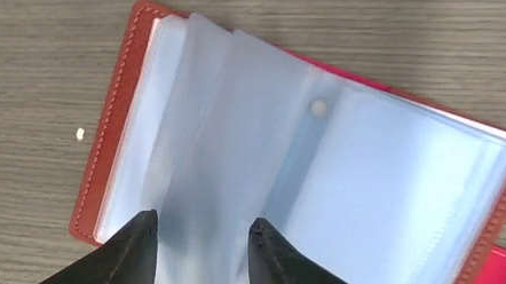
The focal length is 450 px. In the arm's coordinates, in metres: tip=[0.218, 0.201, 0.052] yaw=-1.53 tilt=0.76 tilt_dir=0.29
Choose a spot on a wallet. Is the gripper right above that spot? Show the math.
Wallet: pixel (226, 128)
Where the gripper would land: (213, 214)
Offset right in the picture ≈ 0.003 m
Offset up in the picture ≈ 0.032 m
Picture right, in the arm's axes = (cos(yaw), sin(yaw)) = (cos(-1.53), sin(-1.53)) = (0.041, -0.999)
Picture up, in the arm's axes = (-sin(yaw), cos(yaw)) = (0.999, 0.041)
Move = offset right · picture right + offset up · picture up = 0.003 · (0.041, -0.999) + 0.032 · (0.999, 0.041) = (0.032, -0.002) m
Goal = tip + move = (0.218, 0.201) + (0.032, -0.002) = (0.250, 0.199) m
Length of the move = √(0.032² + (-0.002)²) = 0.032 m
Lined up (within 0.02 m)? 0.032 ≥ 0.02, so no
